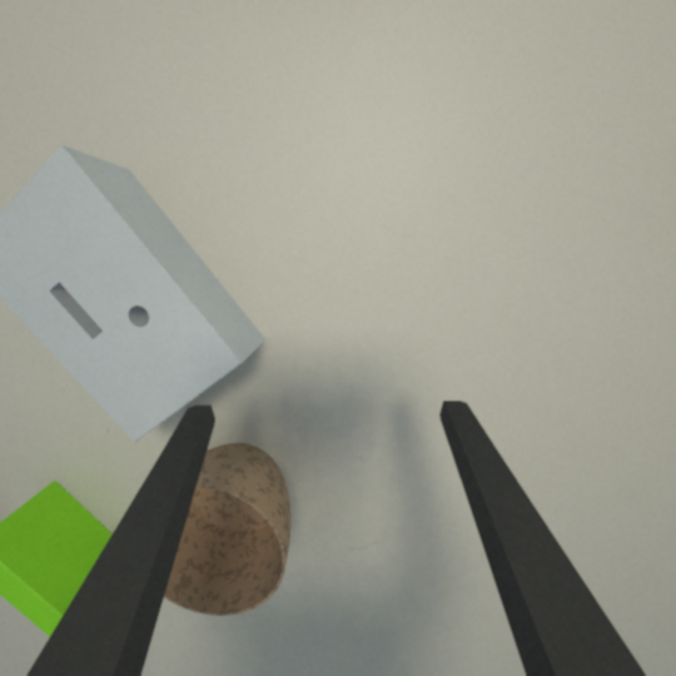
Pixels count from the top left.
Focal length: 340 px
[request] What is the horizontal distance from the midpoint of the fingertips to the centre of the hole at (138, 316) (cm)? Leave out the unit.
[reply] 7.4
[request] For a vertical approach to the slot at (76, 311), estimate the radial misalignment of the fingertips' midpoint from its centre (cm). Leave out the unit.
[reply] 9.7
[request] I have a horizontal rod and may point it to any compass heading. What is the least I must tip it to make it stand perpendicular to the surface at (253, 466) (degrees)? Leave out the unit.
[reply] 10
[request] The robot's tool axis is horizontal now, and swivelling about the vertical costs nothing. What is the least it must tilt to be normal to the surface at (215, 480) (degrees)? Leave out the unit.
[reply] 0
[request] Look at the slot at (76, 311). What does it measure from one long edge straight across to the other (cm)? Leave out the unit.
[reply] 0.6
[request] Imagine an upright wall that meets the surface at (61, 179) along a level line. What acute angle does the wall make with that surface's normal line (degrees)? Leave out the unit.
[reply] 0
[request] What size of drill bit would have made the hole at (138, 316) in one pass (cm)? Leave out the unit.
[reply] 0.8
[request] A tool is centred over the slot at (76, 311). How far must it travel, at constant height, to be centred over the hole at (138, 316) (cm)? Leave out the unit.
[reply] 2.4
